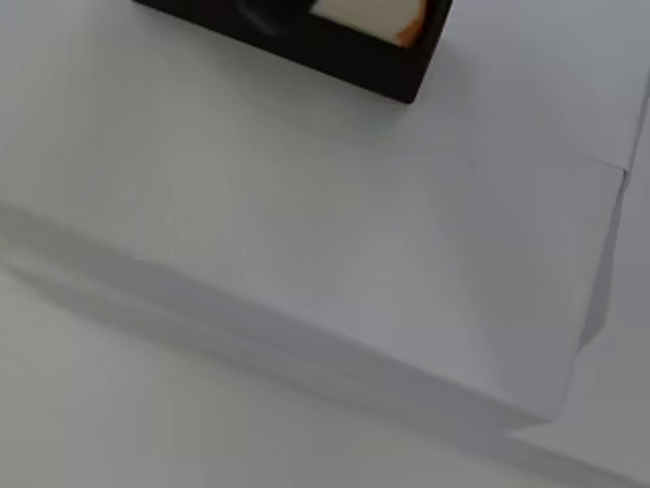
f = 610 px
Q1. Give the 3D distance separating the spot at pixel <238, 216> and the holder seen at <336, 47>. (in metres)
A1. Roughly 0.068 m.

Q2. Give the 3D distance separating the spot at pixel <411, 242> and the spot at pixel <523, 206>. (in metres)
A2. Roughly 0.043 m.

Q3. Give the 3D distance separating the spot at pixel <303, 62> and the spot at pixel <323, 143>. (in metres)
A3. Roughly 0.032 m.

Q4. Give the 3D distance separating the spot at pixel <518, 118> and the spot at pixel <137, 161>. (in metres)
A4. Roughly 0.134 m.

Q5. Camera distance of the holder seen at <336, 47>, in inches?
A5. Maybe 8.4 in.

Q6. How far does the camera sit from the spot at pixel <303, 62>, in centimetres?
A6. I'd estimate 22.2 cm.

